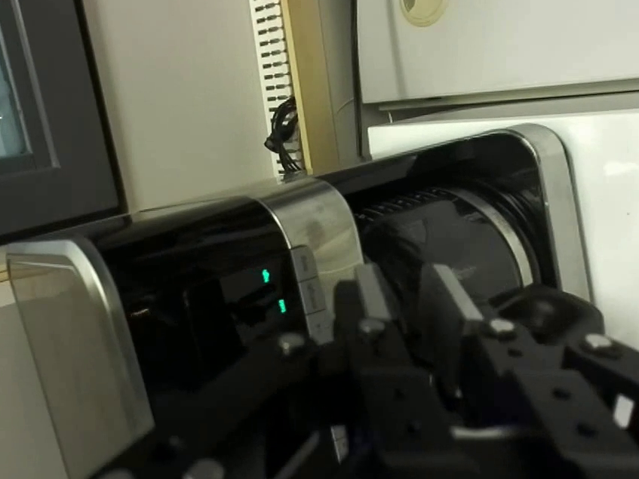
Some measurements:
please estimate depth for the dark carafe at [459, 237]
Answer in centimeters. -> 38.5 cm
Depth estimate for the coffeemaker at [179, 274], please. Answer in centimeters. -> 22.9 cm
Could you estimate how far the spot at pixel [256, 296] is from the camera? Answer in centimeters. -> 24.5 cm
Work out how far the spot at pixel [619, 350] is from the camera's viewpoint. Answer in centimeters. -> 12.2 cm
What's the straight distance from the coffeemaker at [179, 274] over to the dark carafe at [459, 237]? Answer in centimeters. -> 22.0 cm
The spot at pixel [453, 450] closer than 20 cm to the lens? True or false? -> True
